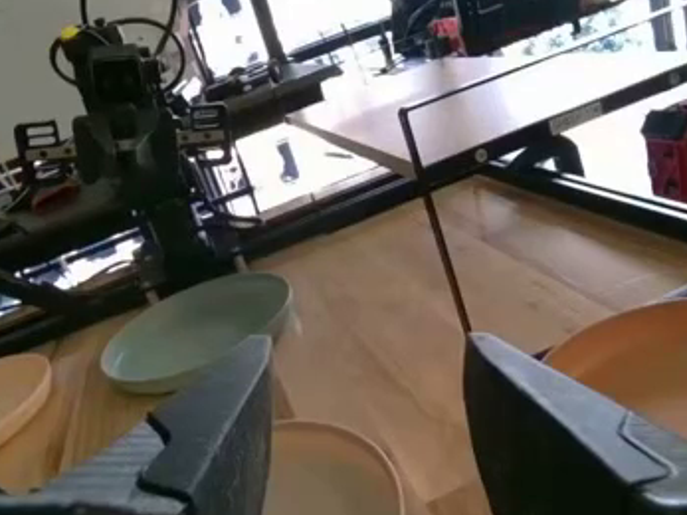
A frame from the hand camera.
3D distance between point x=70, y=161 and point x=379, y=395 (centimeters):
35.4
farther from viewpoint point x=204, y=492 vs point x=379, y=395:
point x=379, y=395
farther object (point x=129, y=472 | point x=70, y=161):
point x=70, y=161
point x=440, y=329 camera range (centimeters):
49.0
